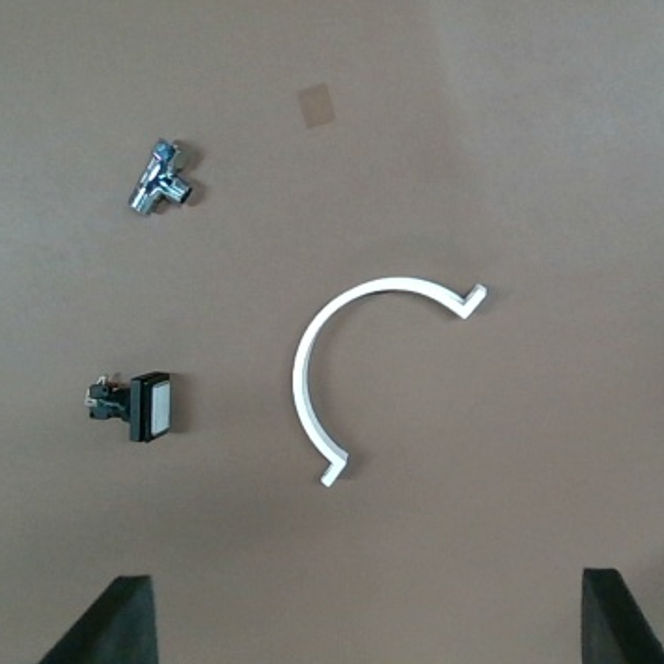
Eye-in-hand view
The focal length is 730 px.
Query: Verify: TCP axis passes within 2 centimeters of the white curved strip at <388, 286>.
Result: Nope
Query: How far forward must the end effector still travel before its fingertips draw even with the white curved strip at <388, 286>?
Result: ~0.409 meters
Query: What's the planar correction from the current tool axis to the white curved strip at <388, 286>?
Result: Left by 0.013 meters; up by 0.048 meters
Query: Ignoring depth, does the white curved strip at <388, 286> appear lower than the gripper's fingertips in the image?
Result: Nope
